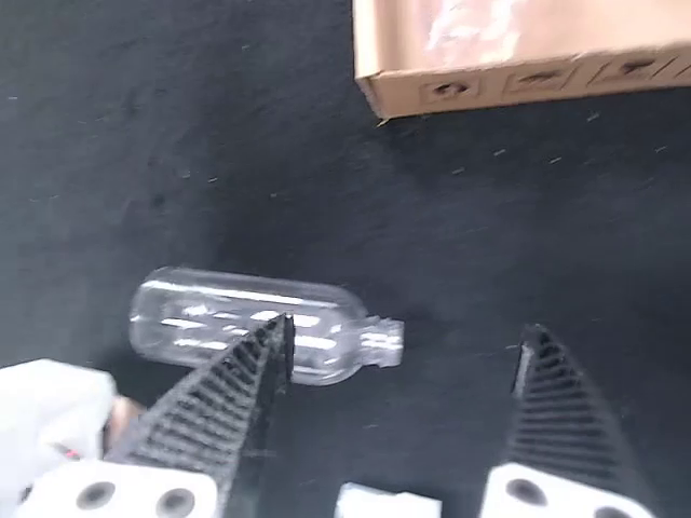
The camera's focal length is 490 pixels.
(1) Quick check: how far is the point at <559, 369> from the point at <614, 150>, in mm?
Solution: 134
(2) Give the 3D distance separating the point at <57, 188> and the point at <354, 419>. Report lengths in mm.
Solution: 195
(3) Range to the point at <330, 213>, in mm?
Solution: 227
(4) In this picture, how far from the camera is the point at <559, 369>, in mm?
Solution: 102
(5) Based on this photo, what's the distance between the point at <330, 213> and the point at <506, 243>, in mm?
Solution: 79
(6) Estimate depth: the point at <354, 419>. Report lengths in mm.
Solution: 226
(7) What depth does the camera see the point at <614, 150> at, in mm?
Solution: 199
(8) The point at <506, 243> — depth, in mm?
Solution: 209
